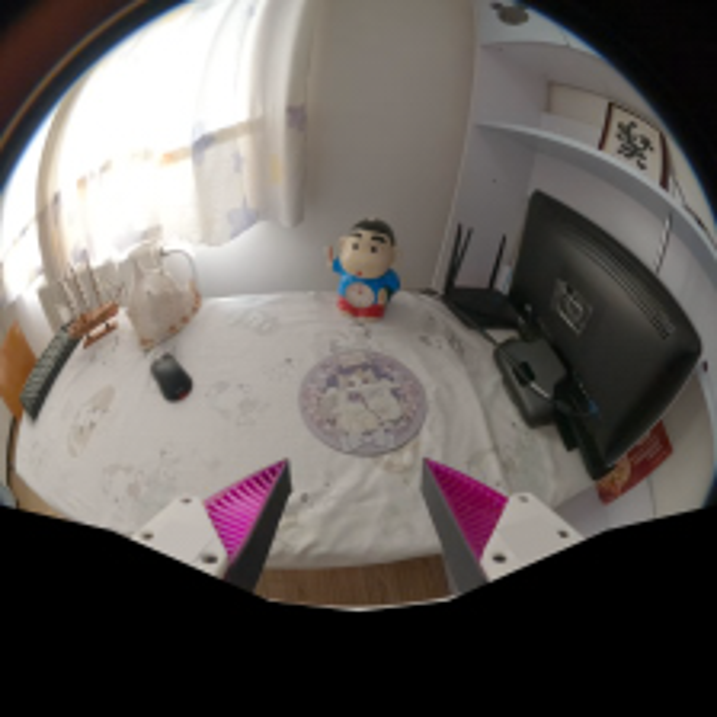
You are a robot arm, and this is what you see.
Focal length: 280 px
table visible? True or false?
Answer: true
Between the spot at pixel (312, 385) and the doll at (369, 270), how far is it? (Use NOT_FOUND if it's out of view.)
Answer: approx 24.8 cm
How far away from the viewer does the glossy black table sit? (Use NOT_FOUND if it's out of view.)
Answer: NOT_FOUND
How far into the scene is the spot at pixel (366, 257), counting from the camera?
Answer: Roughly 52.0 cm.
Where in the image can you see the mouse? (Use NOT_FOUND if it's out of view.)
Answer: (171, 379)
